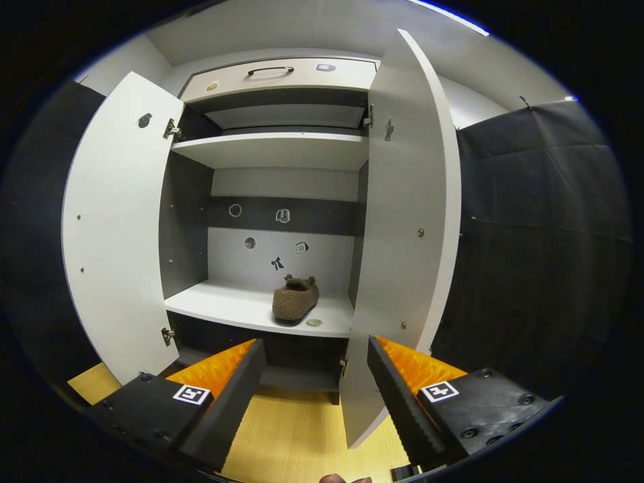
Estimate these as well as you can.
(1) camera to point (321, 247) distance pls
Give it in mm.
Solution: 705 mm from the camera.
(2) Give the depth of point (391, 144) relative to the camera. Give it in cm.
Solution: I'd say 25.4 cm.
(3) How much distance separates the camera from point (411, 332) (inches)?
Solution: Somewhere near 6.5 in.
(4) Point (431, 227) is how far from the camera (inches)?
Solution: I'd say 6.2 in.
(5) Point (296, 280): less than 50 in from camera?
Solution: yes
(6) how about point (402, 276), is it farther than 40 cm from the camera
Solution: no
